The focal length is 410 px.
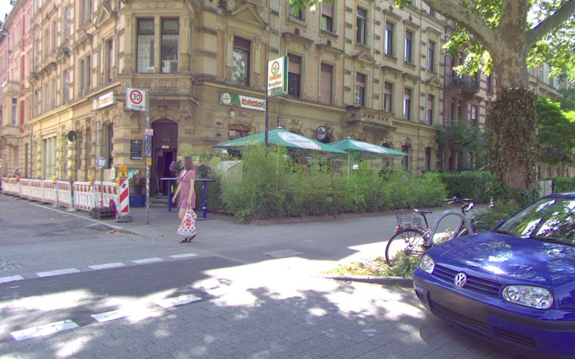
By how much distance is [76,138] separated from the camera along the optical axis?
73.6 ft

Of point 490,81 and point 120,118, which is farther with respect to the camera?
point 490,81

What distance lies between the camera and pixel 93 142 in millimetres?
19228

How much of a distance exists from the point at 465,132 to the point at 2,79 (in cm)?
4371

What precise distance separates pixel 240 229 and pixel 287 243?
2.00 meters

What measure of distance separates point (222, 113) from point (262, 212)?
23.1 feet

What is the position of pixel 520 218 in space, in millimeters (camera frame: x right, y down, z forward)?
(2629, 427, 4794)

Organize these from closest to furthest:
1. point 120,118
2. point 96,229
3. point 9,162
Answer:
point 96,229
point 120,118
point 9,162

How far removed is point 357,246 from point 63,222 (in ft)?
30.5

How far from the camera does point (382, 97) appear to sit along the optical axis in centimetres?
2599

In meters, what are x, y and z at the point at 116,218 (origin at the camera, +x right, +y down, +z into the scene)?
(-5.18, 1.15, 12.09)

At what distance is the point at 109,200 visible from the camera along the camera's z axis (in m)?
12.7

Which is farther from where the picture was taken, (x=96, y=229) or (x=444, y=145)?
(x=444, y=145)

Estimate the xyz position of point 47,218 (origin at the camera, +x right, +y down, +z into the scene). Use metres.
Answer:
(-8.35, 1.30, 13.74)

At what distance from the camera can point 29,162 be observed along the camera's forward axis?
99.5ft

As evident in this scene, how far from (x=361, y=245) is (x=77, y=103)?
19176 millimetres

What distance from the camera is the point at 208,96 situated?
16904 millimetres

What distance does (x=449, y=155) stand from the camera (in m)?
30.9

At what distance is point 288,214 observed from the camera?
40.0 feet

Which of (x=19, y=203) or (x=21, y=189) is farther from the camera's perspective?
(x=21, y=189)

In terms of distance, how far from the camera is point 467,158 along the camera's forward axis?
1207 inches

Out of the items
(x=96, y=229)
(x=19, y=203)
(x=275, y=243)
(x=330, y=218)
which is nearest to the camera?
(x=275, y=243)

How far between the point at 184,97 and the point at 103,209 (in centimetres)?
531
